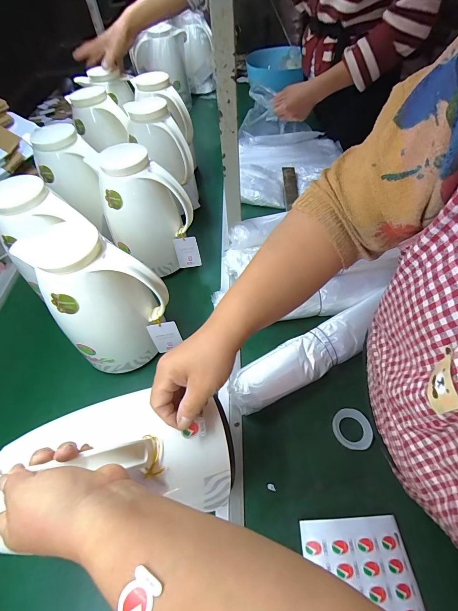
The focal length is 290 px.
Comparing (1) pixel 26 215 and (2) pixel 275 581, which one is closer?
(2) pixel 275 581

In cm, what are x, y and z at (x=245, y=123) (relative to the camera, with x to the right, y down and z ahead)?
(5.6, -61.8, 98.2)

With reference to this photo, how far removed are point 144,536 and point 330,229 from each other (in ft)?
1.010

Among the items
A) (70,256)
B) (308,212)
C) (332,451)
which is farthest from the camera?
(332,451)

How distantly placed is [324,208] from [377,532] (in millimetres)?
411

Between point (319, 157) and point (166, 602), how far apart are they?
3.486ft

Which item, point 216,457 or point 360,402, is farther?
point 360,402

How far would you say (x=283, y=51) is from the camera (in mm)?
1358

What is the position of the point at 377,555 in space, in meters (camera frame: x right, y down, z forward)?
(0.184, 0.310, 0.359)

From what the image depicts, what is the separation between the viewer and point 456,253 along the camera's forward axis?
212 mm

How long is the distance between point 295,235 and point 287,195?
1.791 ft

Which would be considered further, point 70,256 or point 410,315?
point 70,256

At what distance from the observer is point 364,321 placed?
1.681ft

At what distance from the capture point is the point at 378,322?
0.355 meters

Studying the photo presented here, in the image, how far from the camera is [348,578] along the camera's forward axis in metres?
0.342

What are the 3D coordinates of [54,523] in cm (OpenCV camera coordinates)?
(-11.2, 14.0, 18.5)

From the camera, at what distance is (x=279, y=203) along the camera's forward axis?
0.803 metres

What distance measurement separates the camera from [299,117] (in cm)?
87.0

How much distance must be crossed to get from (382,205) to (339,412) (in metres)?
0.337

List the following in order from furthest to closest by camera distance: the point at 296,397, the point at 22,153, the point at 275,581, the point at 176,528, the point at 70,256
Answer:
the point at 22,153 → the point at 296,397 → the point at 70,256 → the point at 176,528 → the point at 275,581

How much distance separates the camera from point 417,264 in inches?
9.90

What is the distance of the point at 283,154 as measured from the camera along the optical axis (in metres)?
0.978

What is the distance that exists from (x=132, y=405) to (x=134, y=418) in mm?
19
